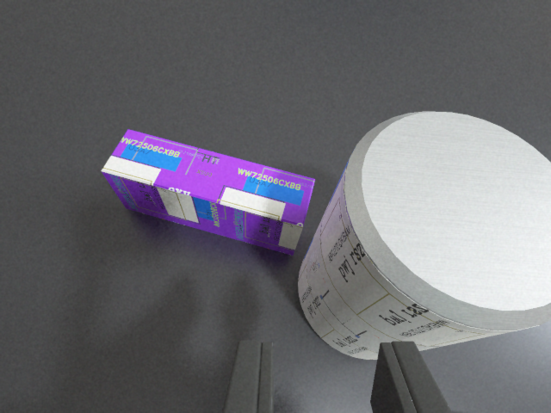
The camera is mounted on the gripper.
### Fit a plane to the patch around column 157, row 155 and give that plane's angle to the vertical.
90 degrees

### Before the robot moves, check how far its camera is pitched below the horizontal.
61 degrees

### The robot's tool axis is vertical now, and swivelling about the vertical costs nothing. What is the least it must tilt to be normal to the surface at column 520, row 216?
0 degrees

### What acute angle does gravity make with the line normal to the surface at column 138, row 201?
90 degrees

